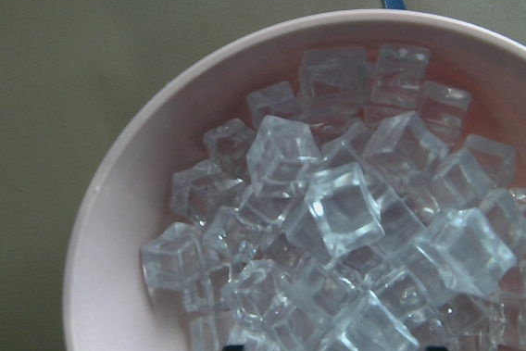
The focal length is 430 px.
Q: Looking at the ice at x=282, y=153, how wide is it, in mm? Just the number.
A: 24
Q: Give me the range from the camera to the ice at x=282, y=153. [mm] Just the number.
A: 158
